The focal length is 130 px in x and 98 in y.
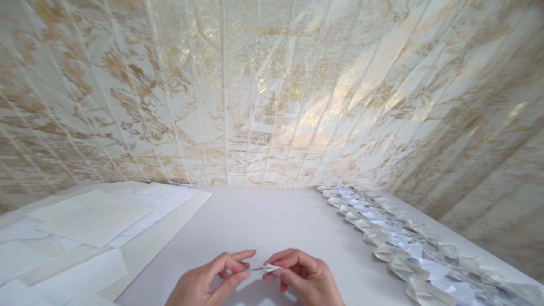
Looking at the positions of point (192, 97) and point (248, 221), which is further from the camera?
point (248, 221)

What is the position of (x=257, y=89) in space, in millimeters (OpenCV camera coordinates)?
(-33, -211, 322)

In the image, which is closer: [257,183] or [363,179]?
[257,183]

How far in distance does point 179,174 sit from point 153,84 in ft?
1.124

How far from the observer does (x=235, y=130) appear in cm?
37.5

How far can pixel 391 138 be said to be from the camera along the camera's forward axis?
0.499m

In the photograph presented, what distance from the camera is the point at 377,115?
1.368ft

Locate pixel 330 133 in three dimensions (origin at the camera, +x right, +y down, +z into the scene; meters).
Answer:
(0.186, -0.091, 0.422)

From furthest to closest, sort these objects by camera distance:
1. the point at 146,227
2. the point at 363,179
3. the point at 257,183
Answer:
the point at 363,179 > the point at 257,183 > the point at 146,227

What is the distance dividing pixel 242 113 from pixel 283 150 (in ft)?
0.610

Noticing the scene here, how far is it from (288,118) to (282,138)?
0.079 meters

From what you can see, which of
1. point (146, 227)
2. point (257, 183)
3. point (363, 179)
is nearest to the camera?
point (146, 227)

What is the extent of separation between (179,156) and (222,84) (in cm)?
29.5

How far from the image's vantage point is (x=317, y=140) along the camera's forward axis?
0.430 metres

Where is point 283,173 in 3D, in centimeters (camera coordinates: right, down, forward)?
(4.4, 9.2, 50.7)

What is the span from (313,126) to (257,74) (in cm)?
22.1

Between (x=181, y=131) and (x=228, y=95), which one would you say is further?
(x=181, y=131)

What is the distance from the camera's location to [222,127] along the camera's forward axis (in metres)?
0.366

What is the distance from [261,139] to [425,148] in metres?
0.683

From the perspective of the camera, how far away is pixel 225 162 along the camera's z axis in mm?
439

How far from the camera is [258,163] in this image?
458 millimetres

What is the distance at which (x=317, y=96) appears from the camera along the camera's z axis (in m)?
0.339

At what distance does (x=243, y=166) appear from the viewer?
0.459 metres
